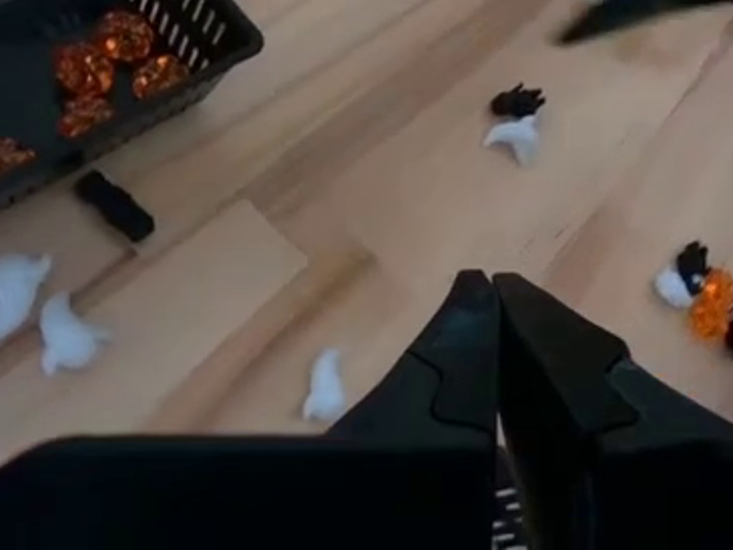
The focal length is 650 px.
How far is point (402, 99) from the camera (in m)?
0.35
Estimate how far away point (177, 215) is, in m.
0.28
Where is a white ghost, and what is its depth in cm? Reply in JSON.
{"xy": [11, 280], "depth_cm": 23.4}
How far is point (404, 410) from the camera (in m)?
0.06
